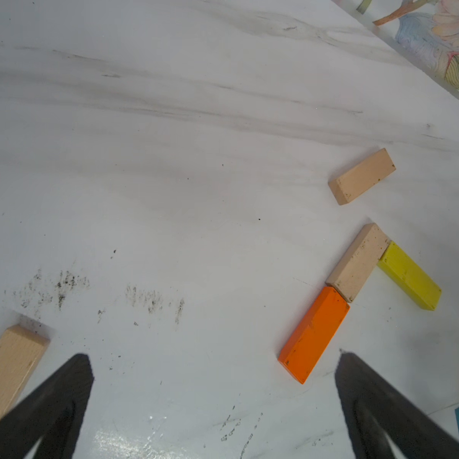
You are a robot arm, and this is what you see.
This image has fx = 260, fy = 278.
The lateral move that lines the hand up with the orange block at (314, 332) is 10cm right.
Moving straight along its axis, the tool tip reaches the level of the orange block at (314, 332) after 12cm.
To be level with the yellow block at (396, 263), the gripper must still advance 18cm.
In the pointing direction, the distance still to close between the jaws and the beige block at (350, 274) is 16cm.
The off-center distance of the beige block at (350, 274) from the gripper centerline is 14cm right.
